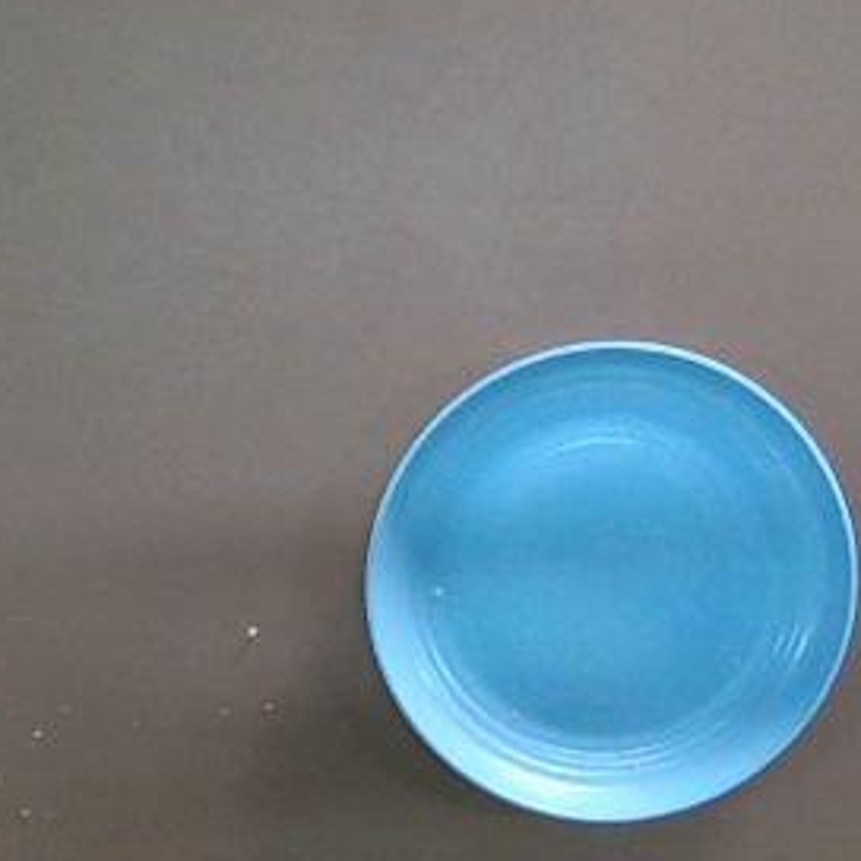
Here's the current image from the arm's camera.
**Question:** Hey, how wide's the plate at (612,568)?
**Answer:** I'd put it at 19.8 cm.

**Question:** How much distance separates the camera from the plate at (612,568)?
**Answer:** 51.4 cm from the camera.

